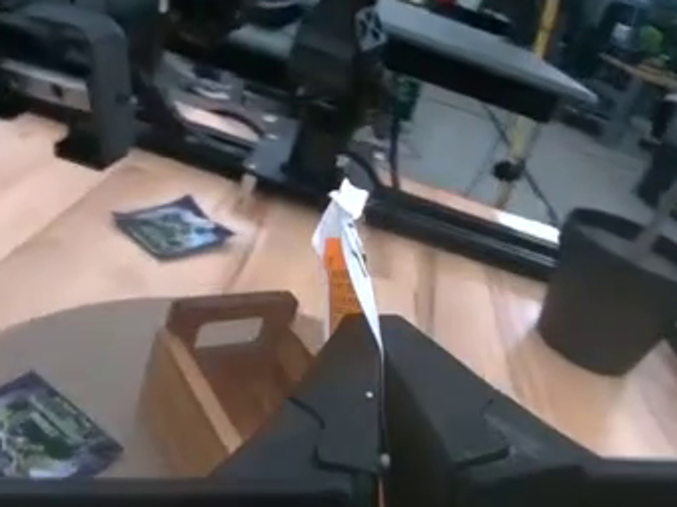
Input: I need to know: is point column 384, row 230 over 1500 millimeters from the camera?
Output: no
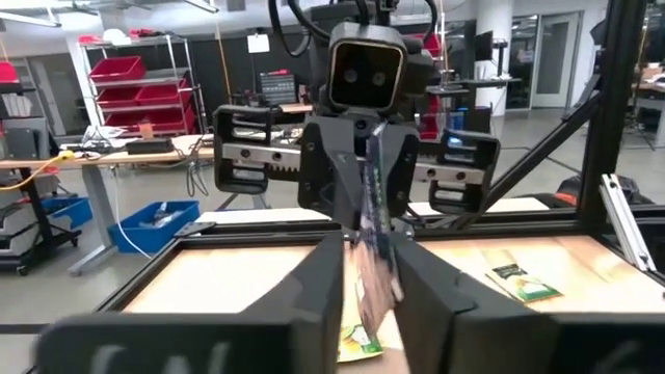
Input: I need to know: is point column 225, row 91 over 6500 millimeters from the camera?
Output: no
